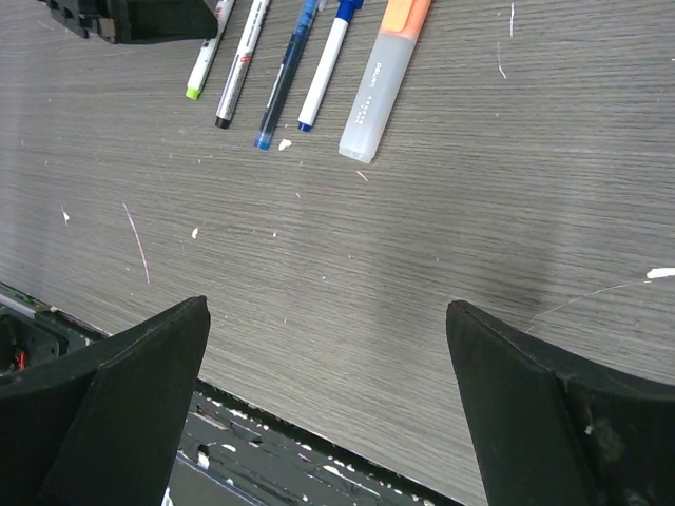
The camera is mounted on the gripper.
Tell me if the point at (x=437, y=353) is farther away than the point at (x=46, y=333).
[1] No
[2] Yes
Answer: [1]
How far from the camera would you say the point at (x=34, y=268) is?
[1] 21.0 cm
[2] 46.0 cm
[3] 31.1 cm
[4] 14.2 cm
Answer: [2]
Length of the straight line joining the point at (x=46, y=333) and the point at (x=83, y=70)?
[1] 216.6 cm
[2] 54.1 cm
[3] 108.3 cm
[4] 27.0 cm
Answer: [4]
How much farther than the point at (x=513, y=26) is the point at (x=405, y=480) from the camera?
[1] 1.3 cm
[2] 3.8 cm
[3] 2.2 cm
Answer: [2]
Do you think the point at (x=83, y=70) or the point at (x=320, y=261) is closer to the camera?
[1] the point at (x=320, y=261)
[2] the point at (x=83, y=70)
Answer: [1]
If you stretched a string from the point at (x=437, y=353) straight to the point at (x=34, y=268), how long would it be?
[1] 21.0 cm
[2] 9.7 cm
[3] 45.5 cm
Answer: [3]
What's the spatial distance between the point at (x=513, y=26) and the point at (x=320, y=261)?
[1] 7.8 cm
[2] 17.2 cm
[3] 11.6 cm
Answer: [2]
